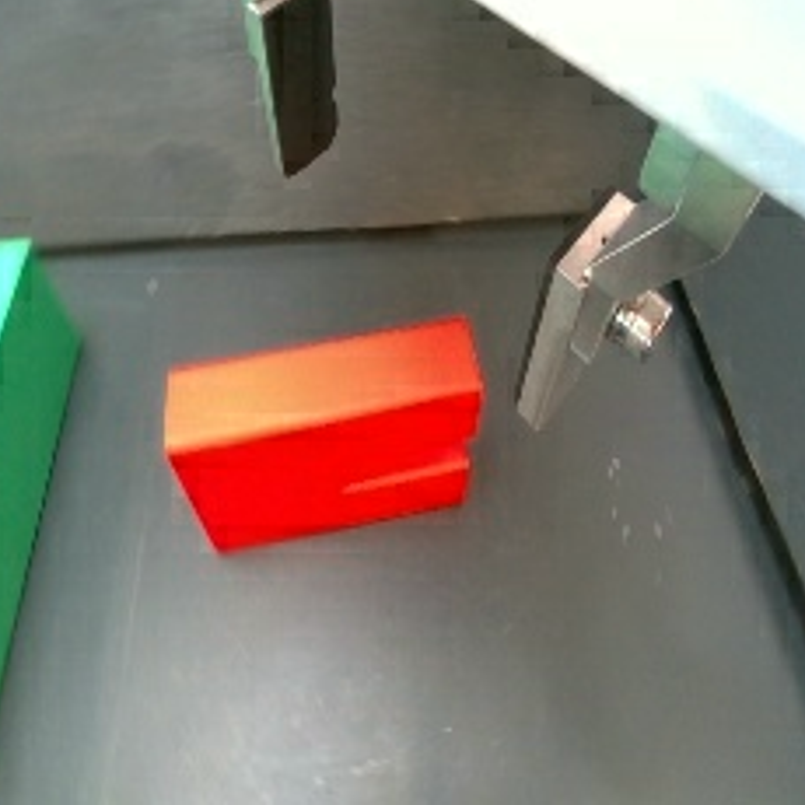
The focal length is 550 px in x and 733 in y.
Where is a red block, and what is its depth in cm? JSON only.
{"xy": [309, 439], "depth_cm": 17.6}
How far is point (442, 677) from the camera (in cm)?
19.4
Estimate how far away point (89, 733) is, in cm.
18.7
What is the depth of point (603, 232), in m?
0.11
